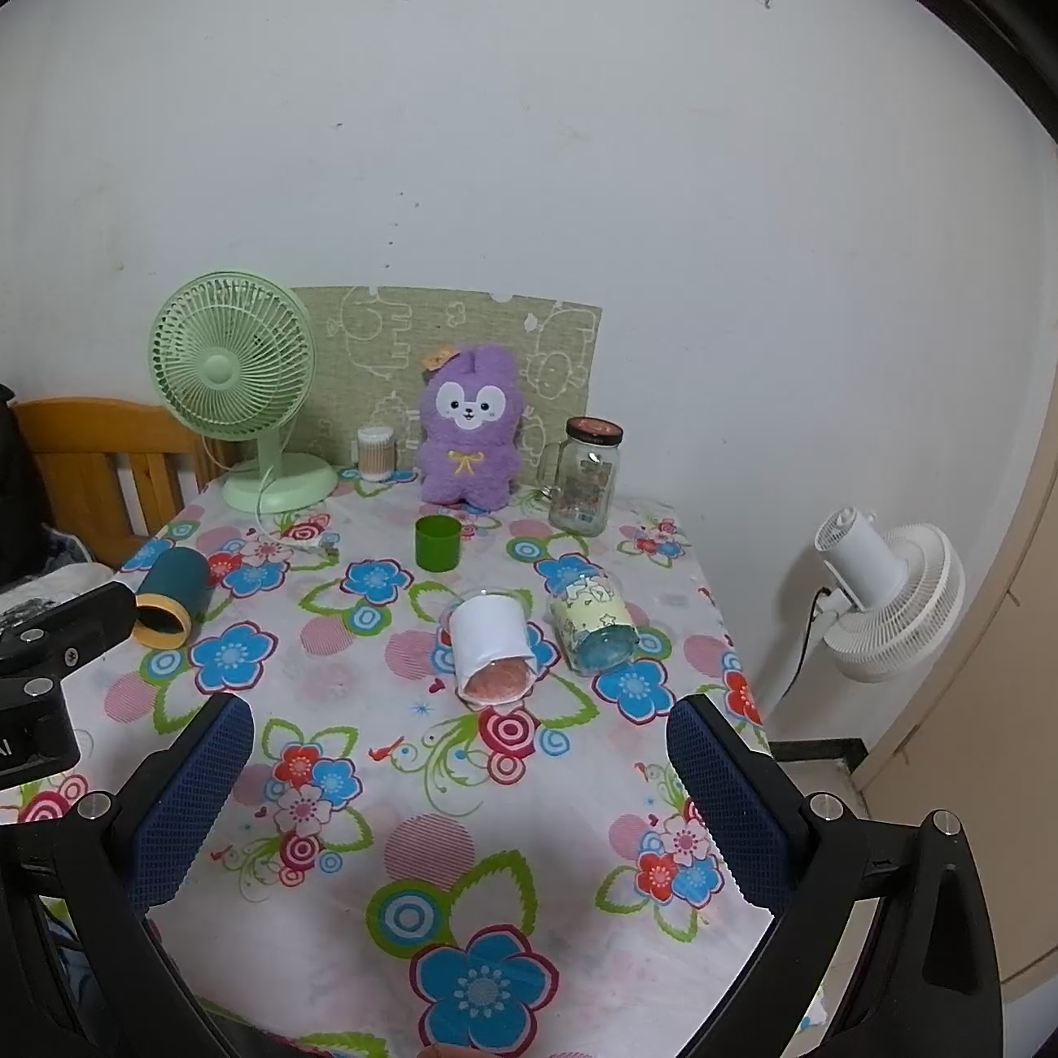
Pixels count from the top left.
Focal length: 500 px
Q1. In a horizontally flipped copy of this photo, which side would the pale green desk fan be on compared with the purple plush rabbit, right or left?
A1. Right

Q2. If only the left half of the picture were kept, would the pale green desk fan be cropped out?
A2. No

